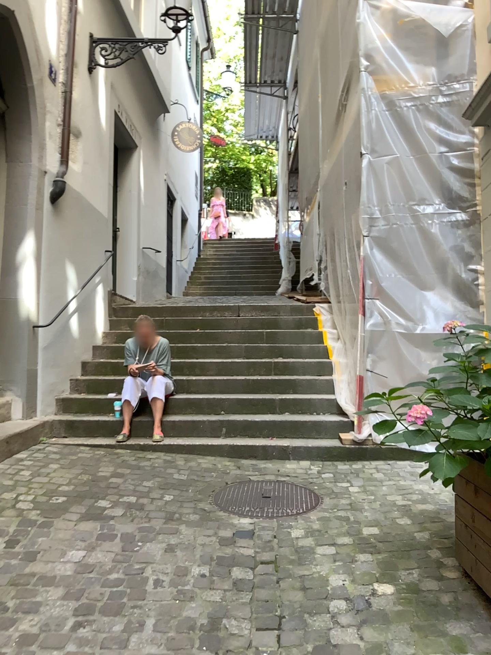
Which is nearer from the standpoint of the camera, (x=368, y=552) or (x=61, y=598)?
(x=61, y=598)

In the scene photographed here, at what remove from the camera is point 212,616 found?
7.05ft

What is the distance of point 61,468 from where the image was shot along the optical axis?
3.77 m

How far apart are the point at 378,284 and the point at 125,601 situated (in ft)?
10.4

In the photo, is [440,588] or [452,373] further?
[440,588]

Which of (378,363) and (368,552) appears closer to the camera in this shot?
(368,552)

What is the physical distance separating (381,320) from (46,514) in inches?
113

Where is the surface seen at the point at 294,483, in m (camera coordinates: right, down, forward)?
(0.32, 1.08, 3.73)

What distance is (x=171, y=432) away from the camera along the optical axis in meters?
4.86

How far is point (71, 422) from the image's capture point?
4.96 metres

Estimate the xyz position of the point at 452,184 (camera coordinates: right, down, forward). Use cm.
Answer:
(167, -114, 443)

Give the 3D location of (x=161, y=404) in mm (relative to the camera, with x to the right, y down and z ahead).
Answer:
(-752, 692, 4824)

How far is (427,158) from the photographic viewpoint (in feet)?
15.0

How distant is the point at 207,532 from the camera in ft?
9.55

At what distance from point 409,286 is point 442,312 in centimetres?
33

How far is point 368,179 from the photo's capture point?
185 inches

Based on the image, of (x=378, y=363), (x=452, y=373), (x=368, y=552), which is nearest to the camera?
(x=452, y=373)

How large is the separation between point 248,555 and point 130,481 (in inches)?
49.7

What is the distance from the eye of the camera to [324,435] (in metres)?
4.88

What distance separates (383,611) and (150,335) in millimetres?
3133

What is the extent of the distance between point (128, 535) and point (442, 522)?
1660mm

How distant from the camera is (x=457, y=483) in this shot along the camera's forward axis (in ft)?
7.46

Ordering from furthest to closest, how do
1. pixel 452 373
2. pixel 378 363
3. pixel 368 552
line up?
pixel 378 363
pixel 368 552
pixel 452 373
